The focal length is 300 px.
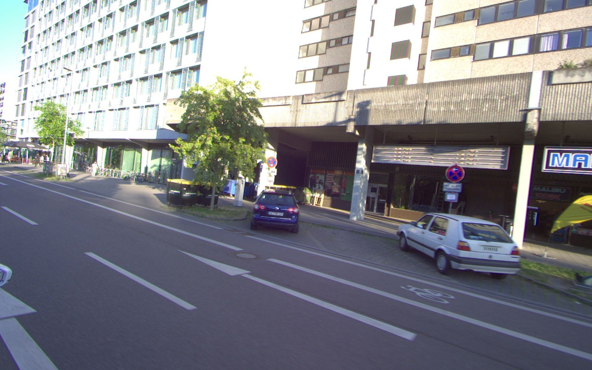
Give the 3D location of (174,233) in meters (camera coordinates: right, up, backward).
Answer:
(-3.41, -1.08, -8.45)

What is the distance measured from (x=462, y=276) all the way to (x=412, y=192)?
59.8ft

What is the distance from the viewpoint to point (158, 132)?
93.6 feet

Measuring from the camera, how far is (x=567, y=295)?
6.76 metres

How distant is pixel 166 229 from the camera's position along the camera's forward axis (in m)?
8.96

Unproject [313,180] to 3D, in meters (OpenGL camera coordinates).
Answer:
(1.32, 1.05, -25.32)

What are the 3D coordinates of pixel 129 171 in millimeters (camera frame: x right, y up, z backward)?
(-21464, 2659, -38912)

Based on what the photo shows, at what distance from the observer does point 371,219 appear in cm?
1805

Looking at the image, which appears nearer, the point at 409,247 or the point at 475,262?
the point at 475,262

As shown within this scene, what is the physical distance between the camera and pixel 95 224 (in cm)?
819

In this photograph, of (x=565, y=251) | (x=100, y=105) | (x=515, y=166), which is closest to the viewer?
(x=565, y=251)

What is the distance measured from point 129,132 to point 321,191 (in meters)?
21.6

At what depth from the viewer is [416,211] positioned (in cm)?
2063

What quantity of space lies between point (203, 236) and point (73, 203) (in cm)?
682

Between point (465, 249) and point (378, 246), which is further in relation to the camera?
point (378, 246)

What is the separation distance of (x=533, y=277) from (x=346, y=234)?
20.1 feet

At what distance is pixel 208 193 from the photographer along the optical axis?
49.9ft

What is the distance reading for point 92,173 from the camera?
33727mm

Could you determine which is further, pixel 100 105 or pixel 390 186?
pixel 100 105

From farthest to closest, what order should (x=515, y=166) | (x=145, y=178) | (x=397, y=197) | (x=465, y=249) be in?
(x=145, y=178), (x=397, y=197), (x=515, y=166), (x=465, y=249)

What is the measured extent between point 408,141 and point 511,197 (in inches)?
256

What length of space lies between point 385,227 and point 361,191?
2717mm

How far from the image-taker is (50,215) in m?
8.63
